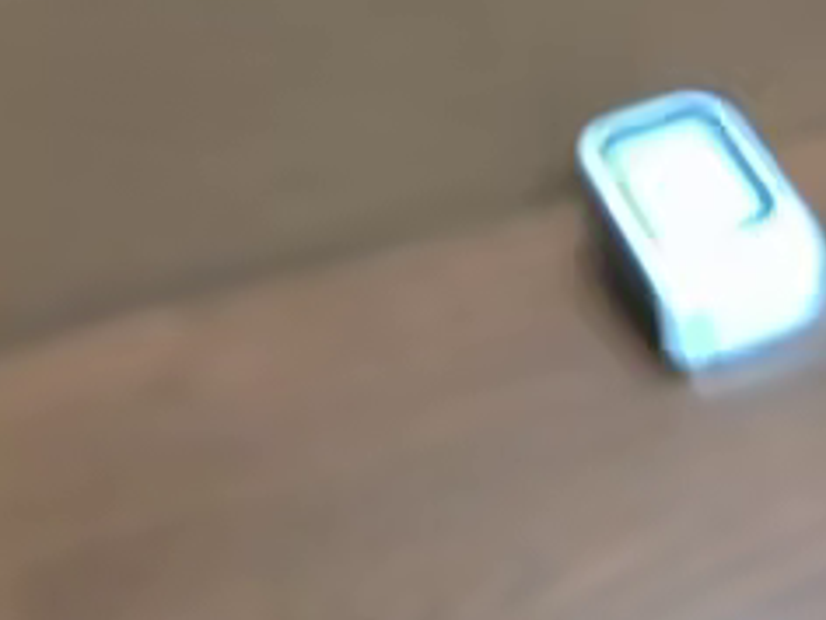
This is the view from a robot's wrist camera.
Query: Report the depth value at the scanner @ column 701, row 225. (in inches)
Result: 23.9
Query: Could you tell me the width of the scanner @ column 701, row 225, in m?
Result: 0.103
